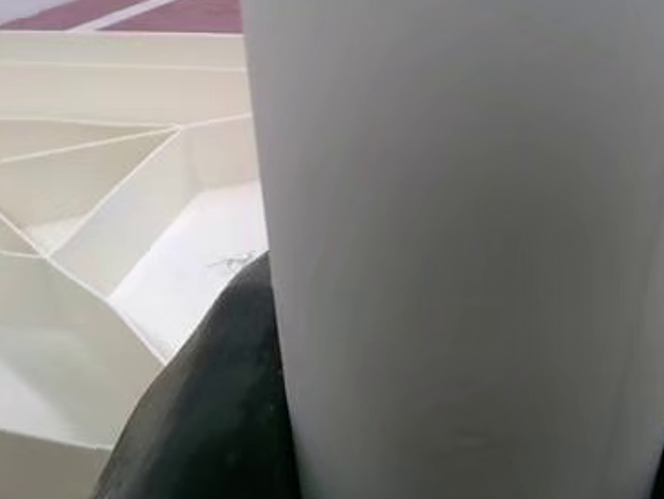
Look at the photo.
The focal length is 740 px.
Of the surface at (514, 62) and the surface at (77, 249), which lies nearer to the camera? The surface at (514, 62)
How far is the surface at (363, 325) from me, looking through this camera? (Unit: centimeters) 5.5 cm
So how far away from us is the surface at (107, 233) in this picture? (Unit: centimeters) 27.7 cm
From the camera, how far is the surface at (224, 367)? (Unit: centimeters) 6.4 cm
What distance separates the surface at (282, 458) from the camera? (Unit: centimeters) 6.2 cm
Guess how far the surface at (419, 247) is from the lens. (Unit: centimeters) 5.5 cm
